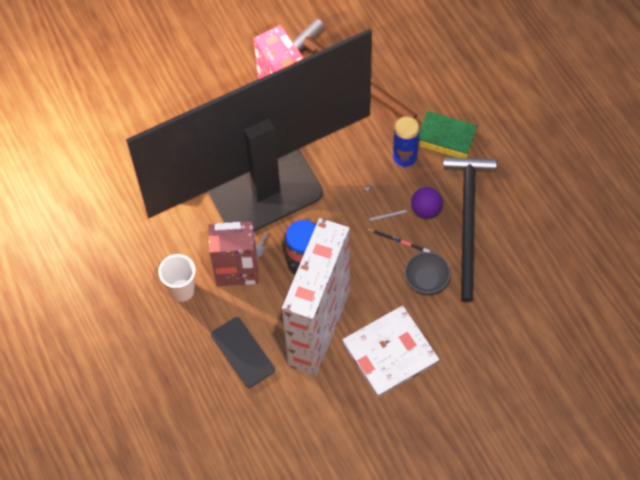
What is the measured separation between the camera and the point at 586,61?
10.765 feet

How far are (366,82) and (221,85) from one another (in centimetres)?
42.6

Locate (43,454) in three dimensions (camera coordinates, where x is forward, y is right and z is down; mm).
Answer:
(2915, -545, 423)

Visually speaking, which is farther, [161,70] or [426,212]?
[161,70]

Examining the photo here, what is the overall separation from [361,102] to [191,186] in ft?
1.282

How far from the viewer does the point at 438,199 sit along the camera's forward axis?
10.094 ft

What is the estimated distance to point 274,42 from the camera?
10.220ft

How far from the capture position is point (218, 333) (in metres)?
3.009

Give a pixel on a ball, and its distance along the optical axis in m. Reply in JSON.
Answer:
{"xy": [426, 202], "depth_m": 3.067}

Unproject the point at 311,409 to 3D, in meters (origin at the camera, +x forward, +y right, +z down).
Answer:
(2.943, -0.017, 0.337)

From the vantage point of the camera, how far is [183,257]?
9.801 ft

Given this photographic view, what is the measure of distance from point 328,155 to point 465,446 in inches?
27.84

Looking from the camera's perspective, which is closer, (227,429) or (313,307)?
(313,307)

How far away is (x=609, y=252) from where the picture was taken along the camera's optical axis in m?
3.078

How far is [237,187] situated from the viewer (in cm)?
315.1

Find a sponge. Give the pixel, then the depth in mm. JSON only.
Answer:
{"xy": [447, 135], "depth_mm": 3171}

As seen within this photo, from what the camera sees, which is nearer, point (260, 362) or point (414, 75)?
point (260, 362)

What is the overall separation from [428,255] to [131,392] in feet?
2.190

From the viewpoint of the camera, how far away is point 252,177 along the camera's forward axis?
3.056m
